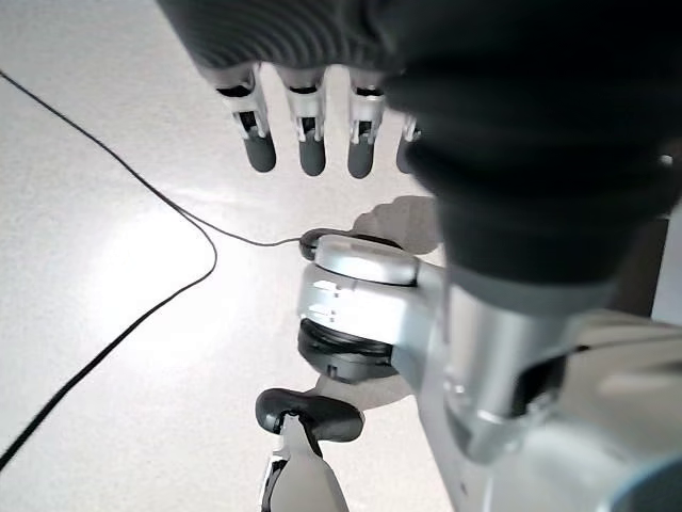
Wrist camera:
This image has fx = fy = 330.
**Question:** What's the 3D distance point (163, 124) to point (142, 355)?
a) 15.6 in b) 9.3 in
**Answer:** a

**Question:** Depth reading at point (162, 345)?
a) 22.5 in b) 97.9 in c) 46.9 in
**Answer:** a

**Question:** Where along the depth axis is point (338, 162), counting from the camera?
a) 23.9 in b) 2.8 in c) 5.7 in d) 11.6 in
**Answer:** a

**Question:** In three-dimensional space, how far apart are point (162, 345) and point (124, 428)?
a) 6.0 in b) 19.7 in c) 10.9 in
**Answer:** a

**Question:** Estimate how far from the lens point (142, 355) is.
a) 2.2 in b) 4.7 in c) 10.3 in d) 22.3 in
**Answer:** d

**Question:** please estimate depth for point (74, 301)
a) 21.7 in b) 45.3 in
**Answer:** a

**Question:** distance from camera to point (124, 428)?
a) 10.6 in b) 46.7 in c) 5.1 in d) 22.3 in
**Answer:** d

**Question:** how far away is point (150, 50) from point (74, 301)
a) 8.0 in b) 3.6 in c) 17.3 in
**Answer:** c

